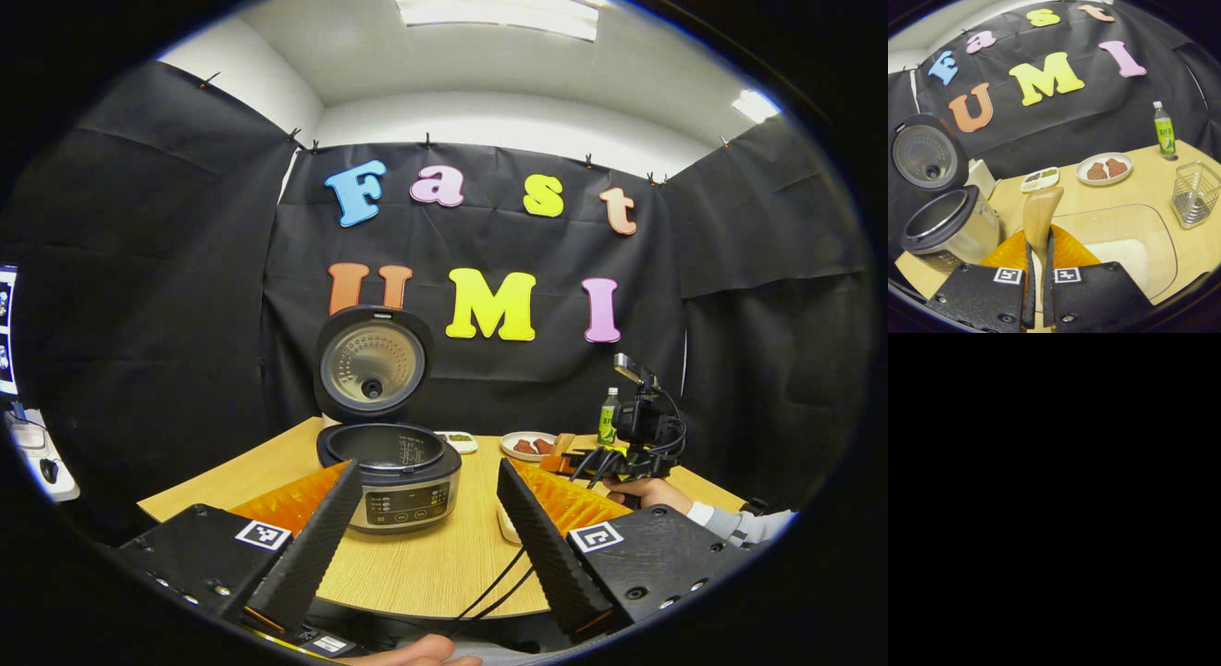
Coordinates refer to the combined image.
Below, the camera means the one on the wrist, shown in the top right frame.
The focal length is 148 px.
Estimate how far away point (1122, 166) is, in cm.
47.4
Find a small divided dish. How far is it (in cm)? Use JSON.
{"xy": [1039, 179], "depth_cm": 62.8}
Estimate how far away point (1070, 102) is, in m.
0.671
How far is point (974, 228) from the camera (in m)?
0.240
